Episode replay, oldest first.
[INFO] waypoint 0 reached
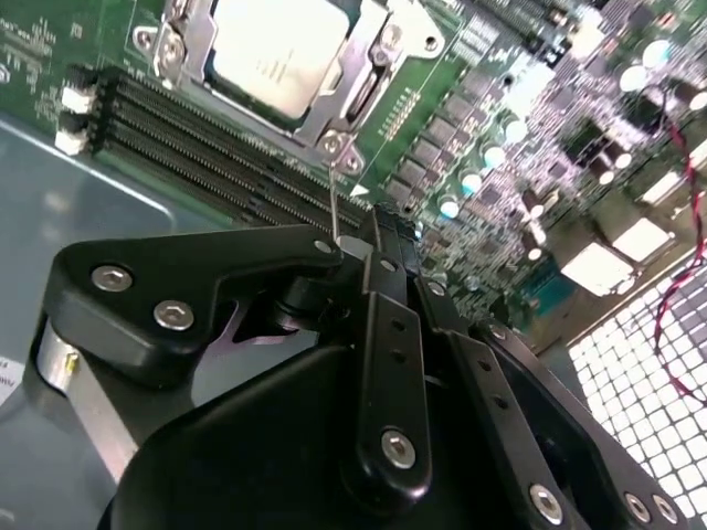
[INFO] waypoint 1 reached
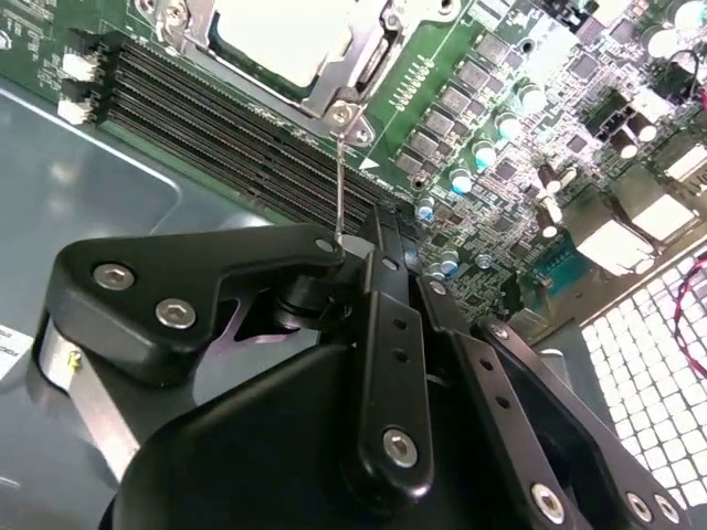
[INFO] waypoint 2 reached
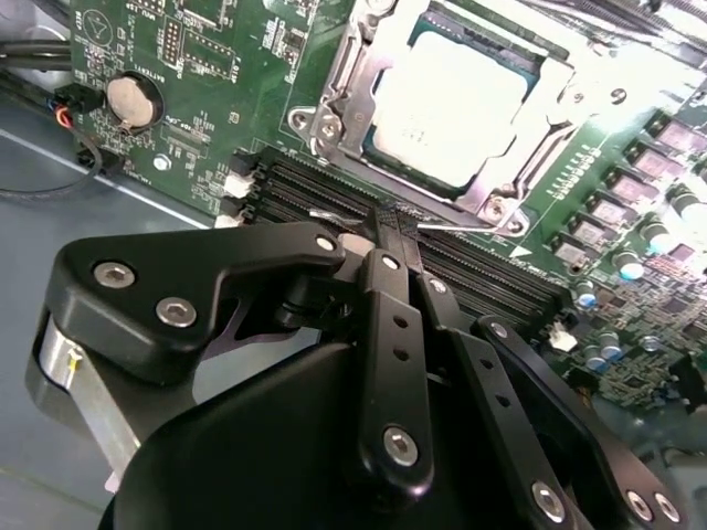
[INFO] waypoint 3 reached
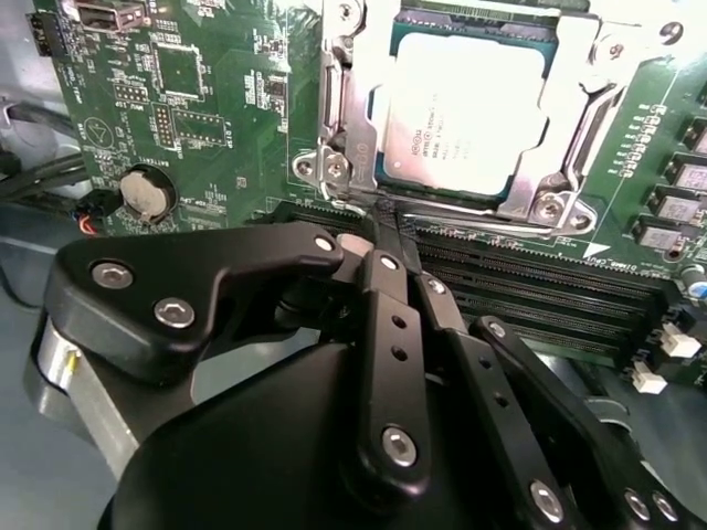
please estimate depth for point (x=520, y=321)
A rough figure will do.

171 millimetres.

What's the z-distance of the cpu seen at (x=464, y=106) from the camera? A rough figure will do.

122 millimetres.

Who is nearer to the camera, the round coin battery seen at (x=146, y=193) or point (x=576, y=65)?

Point (x=576, y=65).

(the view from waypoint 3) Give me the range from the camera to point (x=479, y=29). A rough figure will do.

112 millimetres.

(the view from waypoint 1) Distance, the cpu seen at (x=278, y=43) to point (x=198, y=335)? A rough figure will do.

125 millimetres.

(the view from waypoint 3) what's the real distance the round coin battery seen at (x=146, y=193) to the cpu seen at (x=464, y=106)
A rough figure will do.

125 millimetres.

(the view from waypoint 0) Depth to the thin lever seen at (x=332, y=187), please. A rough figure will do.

195 millimetres.

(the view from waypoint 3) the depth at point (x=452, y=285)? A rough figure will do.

168 millimetres.

